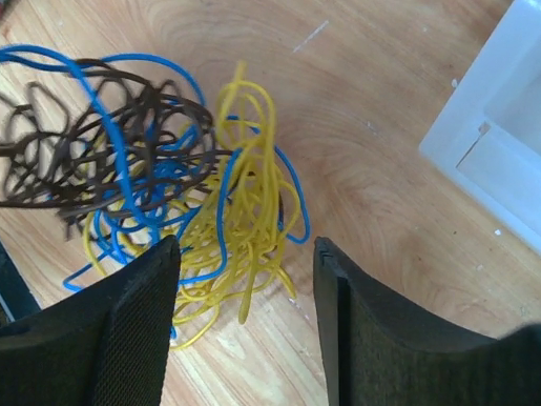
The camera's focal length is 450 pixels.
The distance from the camera to pixel x=309, y=88 is 22 cm.
The vector from pixel x=48, y=237 to pixel x=371, y=164 has a length of 19 cm.
Of pixel x=400, y=98 and pixel x=389, y=302, the one sitting further away is pixel x=400, y=98.
Looking at pixel x=371, y=164 and pixel x=48, y=237, the one further back is pixel x=48, y=237.
Pixel x=389, y=302 lies at a distance from pixel x=278, y=327 of about 13 cm.
